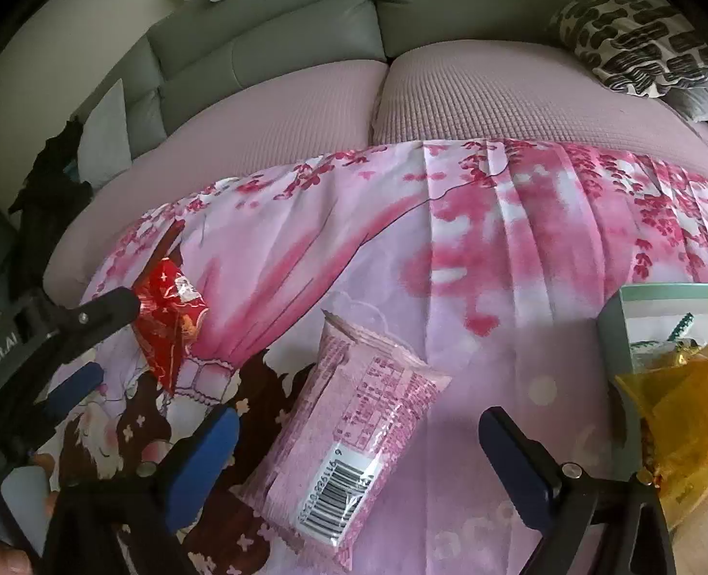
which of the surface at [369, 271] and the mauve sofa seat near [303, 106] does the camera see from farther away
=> the mauve sofa seat near [303, 106]
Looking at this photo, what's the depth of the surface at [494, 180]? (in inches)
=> 7.3 in
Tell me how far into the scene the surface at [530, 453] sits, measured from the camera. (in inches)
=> 2.6 in
